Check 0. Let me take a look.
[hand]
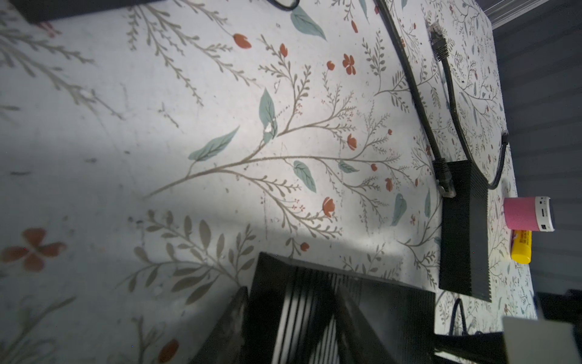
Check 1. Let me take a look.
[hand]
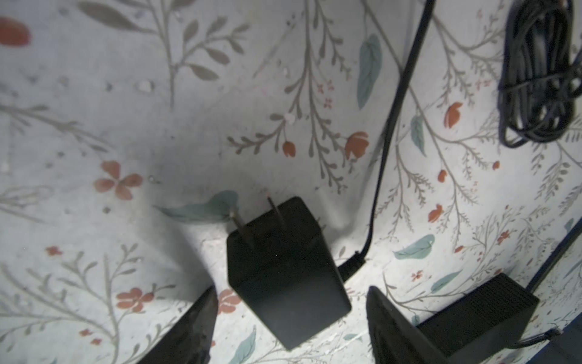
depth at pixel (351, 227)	10.7 cm
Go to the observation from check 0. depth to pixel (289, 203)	12.0 cm
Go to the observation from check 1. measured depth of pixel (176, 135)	6.6 cm
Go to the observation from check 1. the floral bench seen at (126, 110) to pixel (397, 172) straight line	11.1 cm
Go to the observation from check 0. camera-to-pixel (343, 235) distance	14.3 cm
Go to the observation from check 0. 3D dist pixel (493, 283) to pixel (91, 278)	48.9 cm
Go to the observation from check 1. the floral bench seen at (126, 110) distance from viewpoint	5.9 cm
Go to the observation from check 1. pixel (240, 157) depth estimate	7.5 cm
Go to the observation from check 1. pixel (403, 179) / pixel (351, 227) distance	3.5 cm
